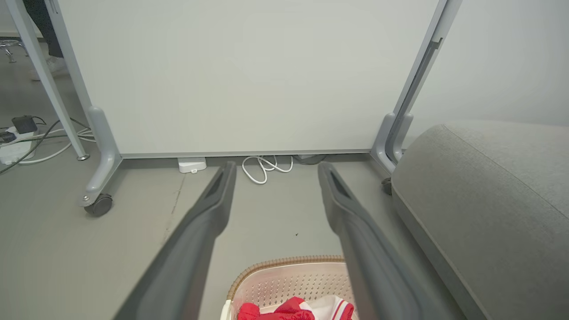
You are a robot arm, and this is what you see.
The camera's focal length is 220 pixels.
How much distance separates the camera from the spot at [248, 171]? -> 80.1 cm
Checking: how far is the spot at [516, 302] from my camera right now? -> 32.1 cm
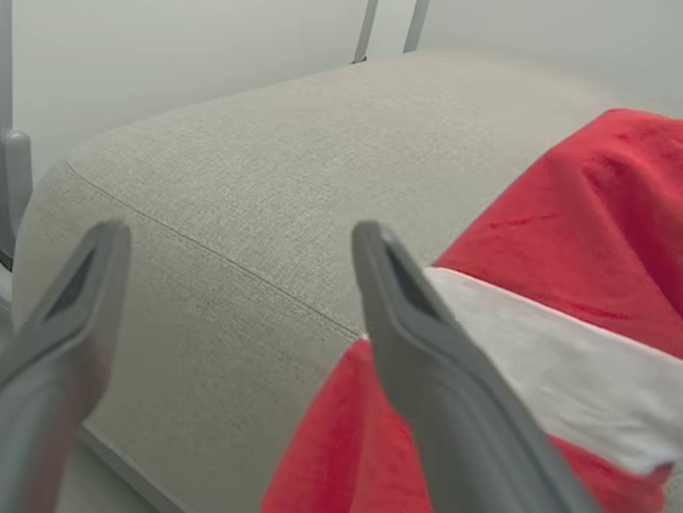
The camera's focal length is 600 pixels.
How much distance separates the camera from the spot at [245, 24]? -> 106.1 cm
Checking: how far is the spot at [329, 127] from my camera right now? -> 58.0 cm
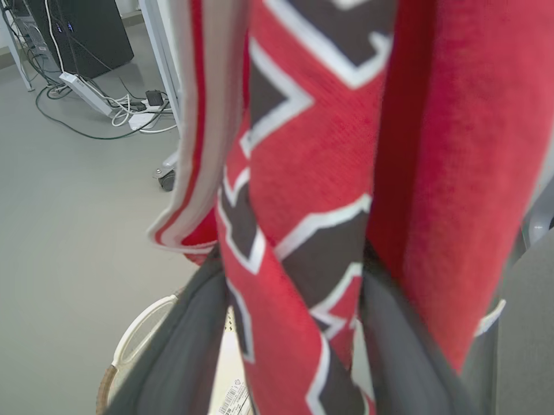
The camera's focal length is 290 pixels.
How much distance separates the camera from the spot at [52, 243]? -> 75.5 cm
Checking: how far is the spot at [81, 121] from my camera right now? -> 125.0 cm
